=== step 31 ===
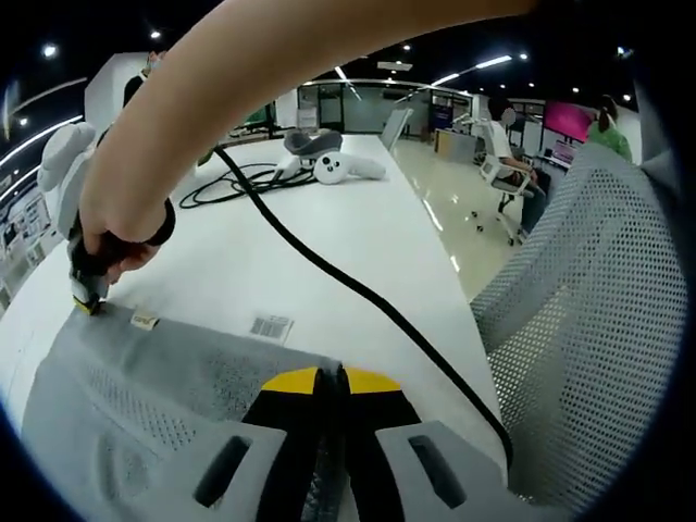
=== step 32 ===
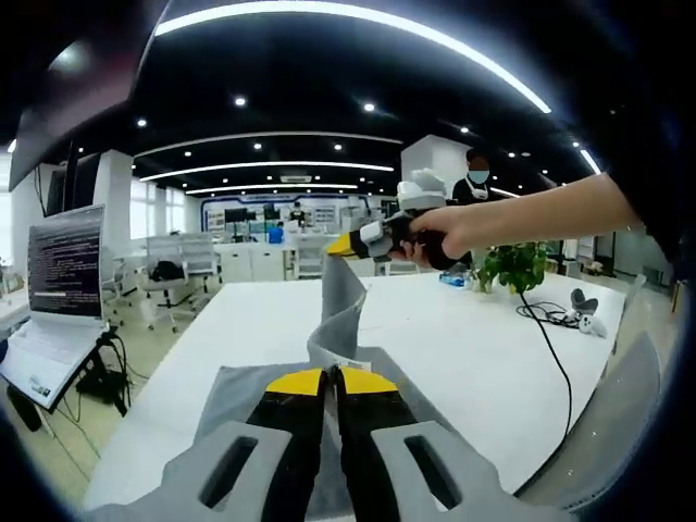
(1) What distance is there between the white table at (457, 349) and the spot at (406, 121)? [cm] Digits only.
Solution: 388.1
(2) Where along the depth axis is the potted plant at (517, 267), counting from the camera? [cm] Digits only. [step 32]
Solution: 72.5
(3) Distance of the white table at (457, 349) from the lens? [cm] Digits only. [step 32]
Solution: 50.0
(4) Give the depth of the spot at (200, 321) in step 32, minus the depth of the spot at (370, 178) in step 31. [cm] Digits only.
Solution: 19.8
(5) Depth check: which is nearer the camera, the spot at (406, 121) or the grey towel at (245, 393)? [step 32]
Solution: grey towel at (245, 393)
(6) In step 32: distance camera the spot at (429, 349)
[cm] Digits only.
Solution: 51.7
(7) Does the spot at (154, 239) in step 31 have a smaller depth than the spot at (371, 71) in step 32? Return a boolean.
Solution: True
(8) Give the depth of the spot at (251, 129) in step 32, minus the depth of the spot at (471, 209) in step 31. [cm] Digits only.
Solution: 100.5
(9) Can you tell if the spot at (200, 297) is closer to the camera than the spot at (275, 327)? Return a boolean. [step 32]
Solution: False
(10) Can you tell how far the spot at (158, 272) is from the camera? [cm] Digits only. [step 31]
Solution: 20.4
